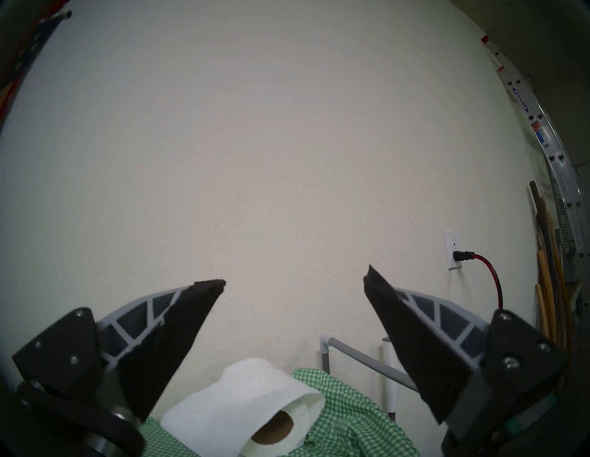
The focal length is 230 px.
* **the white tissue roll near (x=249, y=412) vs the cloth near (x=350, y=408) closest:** The white tissue roll.
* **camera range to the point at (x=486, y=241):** 683 mm.
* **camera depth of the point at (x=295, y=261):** 431 mm.
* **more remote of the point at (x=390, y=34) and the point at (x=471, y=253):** The point at (x=390, y=34).
